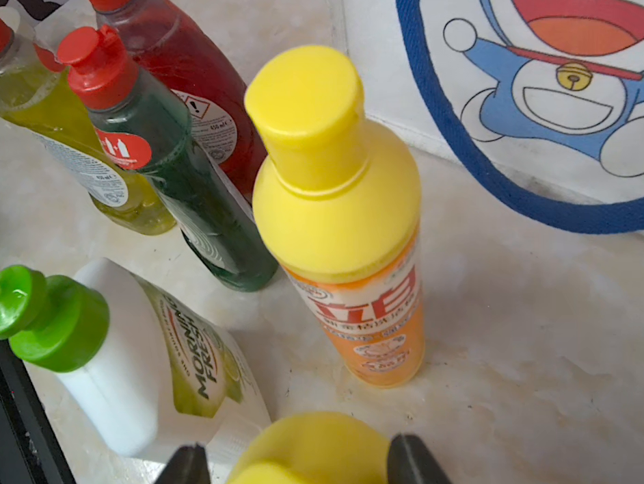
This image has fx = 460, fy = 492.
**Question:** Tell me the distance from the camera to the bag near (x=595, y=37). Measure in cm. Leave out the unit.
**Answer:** 25.0

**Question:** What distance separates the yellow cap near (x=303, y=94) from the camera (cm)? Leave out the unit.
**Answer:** 11.1

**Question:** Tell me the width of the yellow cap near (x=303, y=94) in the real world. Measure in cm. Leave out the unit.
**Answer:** 2.5

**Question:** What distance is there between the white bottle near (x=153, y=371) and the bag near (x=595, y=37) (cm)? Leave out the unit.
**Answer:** 27.4

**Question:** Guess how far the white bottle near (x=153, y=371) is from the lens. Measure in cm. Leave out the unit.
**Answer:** 18.8

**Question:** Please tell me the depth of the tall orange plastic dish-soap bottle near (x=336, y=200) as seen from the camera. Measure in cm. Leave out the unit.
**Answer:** 12.6

